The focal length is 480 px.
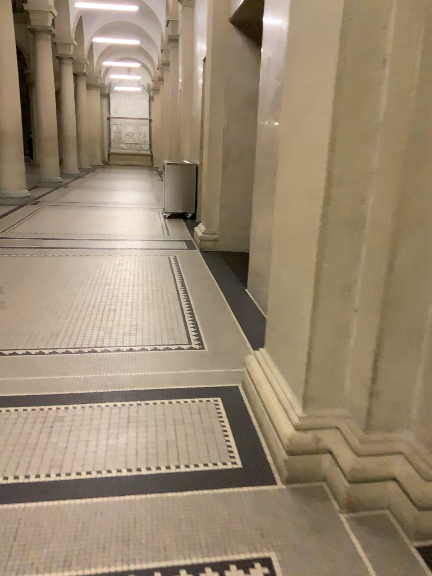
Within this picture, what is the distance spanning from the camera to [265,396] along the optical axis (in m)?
2.31

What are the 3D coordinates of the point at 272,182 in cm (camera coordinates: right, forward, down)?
(48, 395, -83)

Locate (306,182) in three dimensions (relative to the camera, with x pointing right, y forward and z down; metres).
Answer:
(0.39, 2.01, -0.42)

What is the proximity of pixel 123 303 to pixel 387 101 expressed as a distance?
2.82 m

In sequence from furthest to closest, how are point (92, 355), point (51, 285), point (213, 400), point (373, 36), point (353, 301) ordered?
1. point (51, 285)
2. point (92, 355)
3. point (213, 400)
4. point (353, 301)
5. point (373, 36)

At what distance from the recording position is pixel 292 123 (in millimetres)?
2061

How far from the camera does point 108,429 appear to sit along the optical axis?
2215 millimetres

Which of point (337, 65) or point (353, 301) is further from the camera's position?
point (353, 301)

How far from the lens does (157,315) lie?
12.2 ft

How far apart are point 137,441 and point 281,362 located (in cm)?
74

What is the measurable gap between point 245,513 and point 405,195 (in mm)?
1255

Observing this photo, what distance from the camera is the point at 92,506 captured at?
1744 mm

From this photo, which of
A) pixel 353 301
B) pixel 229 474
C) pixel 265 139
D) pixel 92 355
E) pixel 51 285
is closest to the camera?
pixel 353 301

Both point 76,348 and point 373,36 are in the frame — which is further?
point 76,348

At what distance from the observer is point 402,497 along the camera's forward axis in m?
1.69

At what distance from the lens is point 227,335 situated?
11.1 feet

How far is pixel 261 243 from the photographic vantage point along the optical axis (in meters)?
4.18

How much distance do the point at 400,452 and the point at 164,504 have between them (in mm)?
899

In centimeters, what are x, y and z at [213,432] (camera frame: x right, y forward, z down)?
(-1, 224, 71)

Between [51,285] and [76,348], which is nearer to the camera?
[76,348]

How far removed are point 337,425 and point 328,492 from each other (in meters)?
0.26

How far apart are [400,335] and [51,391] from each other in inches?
70.9

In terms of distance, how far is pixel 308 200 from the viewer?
6.61 feet
